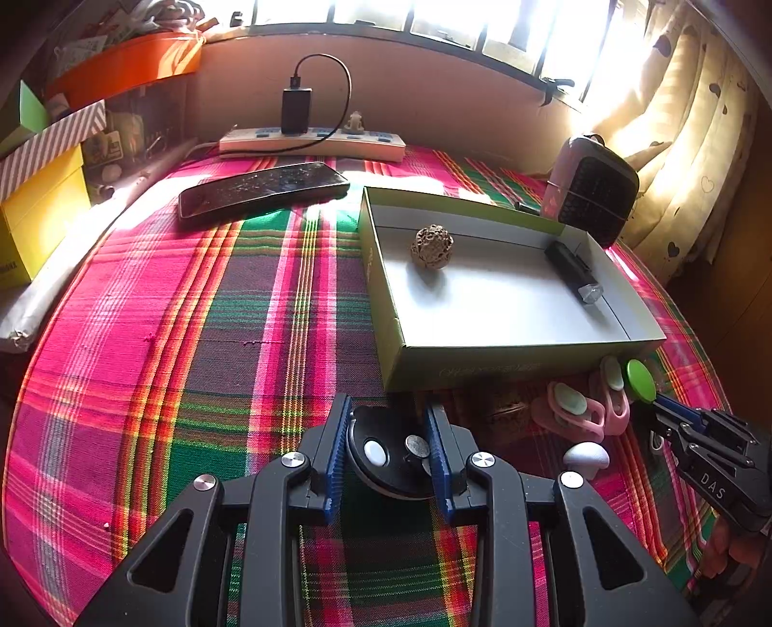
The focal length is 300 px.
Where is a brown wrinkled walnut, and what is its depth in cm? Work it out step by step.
Pixel: (433, 247)
Edges: (413, 241), (452, 251)
Size in the image = √((452 − 413)² + (251 − 241)²) = 40 px
Real size ≈ 2.6 cm
Depth = focal length × real size / size in the image = 300 × 2.6 / 40 = 19.5 cm
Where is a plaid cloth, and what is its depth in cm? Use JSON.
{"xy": [186, 356], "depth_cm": 12.7}
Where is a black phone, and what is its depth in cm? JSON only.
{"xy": [285, 185], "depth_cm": 23.5}
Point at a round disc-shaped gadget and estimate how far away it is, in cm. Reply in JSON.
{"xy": [379, 434], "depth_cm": 10.3}
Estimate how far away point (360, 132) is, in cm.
35.0
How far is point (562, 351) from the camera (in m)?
0.130
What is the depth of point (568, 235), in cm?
25.1
